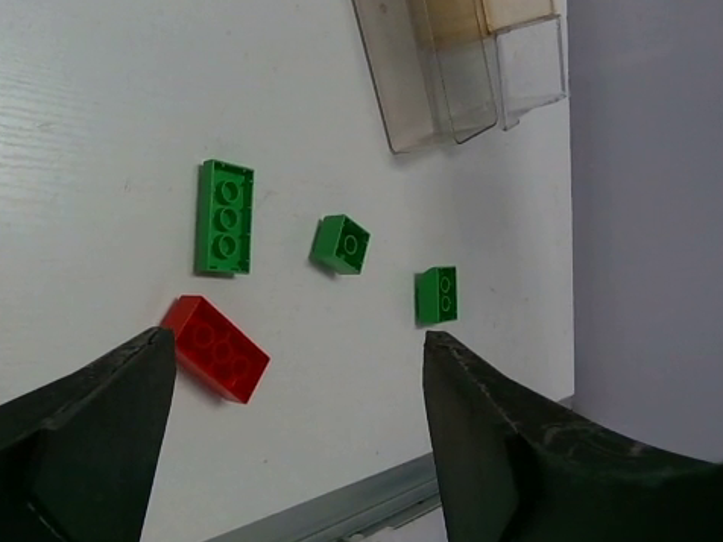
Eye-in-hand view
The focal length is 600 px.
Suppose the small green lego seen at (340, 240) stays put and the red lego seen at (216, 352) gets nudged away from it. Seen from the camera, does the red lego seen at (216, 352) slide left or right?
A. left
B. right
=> A.
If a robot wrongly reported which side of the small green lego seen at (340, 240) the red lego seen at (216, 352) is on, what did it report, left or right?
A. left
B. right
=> B.
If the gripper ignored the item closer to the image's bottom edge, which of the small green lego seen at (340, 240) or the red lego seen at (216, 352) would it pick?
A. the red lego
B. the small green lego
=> B.
